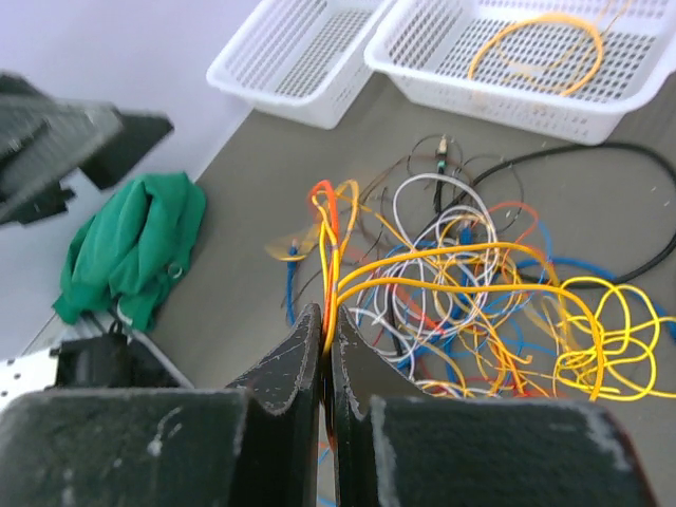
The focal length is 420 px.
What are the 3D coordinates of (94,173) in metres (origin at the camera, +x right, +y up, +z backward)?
(-0.182, 0.062, -0.306)

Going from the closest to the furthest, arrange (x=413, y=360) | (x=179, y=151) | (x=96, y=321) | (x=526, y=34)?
1. (x=413, y=360)
2. (x=526, y=34)
3. (x=96, y=321)
4. (x=179, y=151)

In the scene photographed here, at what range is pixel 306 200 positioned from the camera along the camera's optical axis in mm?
628

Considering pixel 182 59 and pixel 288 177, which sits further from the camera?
pixel 182 59

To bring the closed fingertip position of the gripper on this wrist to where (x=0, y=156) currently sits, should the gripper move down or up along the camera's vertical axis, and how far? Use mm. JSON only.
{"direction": "up", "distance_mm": 71}

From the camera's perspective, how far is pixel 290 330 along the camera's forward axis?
21.34 inches

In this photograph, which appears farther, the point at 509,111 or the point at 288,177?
the point at 288,177

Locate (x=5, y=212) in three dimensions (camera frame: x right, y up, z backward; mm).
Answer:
(-170, 23, -210)

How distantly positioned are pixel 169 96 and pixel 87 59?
138 mm

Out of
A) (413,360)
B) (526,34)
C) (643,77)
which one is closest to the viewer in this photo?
(413,360)

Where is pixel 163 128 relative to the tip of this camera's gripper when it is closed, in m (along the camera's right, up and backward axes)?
(-0.126, 0.116, -0.156)

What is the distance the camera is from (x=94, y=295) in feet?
2.095

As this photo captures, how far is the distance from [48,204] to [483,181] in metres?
0.460

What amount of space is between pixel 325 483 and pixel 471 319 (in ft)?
1.243

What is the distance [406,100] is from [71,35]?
0.501 metres

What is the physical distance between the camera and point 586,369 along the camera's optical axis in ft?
1.294

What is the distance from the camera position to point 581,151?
49.3 cm

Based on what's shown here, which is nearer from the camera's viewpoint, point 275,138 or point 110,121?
point 110,121

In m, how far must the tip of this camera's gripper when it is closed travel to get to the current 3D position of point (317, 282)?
0.410

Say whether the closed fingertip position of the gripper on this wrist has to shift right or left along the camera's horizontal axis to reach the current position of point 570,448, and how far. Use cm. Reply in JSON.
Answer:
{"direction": "right", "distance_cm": 2.2}

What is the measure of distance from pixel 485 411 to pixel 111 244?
68.0 cm

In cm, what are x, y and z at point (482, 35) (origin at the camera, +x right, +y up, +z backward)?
(22.2, 34.1, -63.0)

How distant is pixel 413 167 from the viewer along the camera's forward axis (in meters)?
0.578

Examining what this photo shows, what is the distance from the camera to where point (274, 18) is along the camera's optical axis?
0.745m

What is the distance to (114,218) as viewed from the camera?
63.4cm

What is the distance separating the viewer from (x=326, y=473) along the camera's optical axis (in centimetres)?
9.4

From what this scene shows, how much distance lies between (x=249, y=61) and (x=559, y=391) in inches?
27.44
